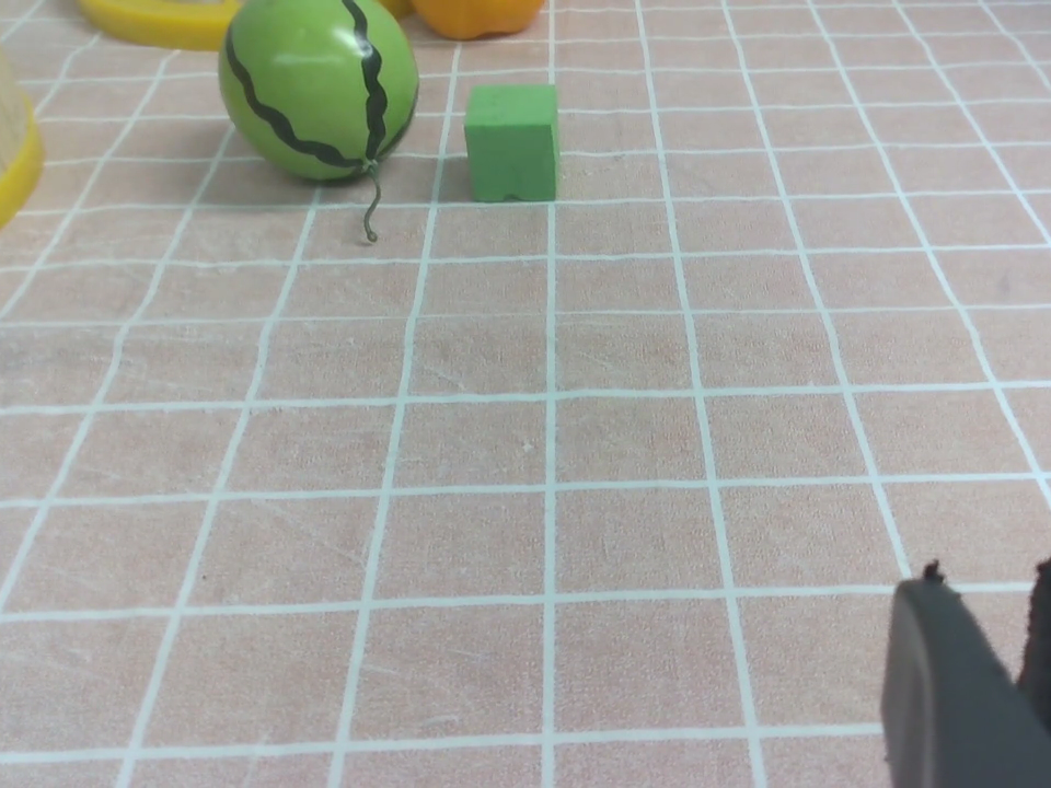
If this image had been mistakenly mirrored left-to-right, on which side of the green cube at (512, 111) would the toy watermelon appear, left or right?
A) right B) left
A)
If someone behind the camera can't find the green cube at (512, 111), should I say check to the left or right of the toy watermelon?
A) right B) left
A)
